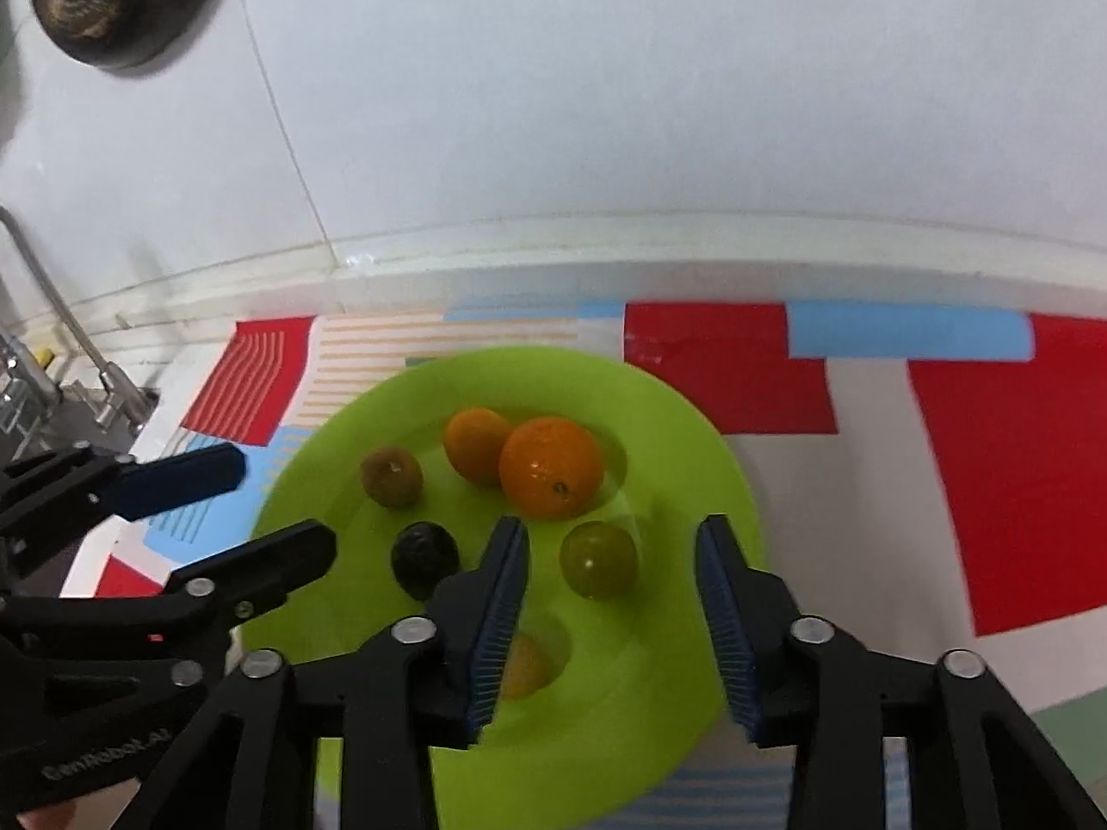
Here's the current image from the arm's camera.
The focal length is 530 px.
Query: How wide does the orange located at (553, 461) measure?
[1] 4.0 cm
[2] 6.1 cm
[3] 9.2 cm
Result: [1] 4.0 cm
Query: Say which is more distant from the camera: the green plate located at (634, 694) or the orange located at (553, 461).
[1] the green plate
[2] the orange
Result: [2] the orange
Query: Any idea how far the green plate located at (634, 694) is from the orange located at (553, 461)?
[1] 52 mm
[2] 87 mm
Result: [2] 87 mm
